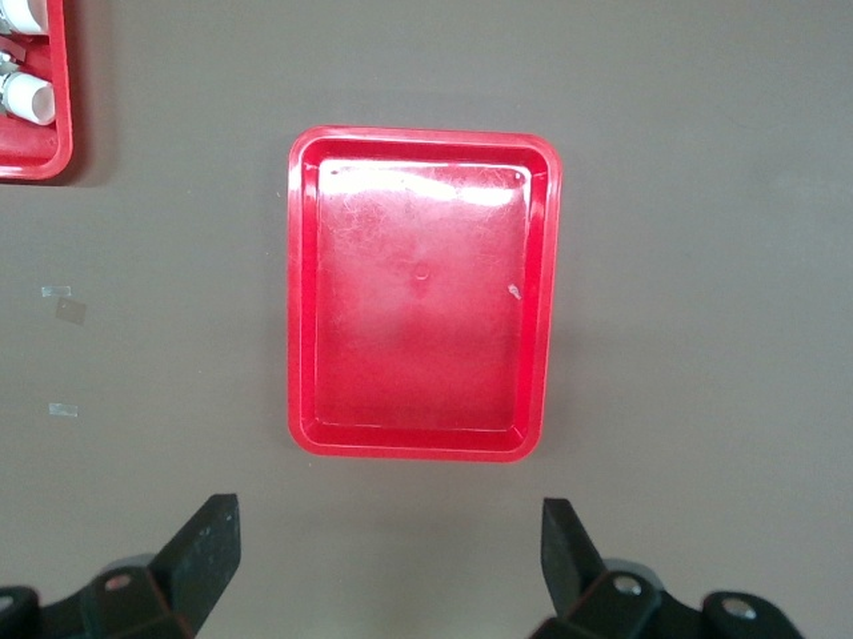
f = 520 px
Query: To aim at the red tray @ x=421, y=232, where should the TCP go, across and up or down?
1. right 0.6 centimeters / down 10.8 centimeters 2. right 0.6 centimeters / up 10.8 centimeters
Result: 2
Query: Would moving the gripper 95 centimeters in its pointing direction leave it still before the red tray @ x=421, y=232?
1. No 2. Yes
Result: 1
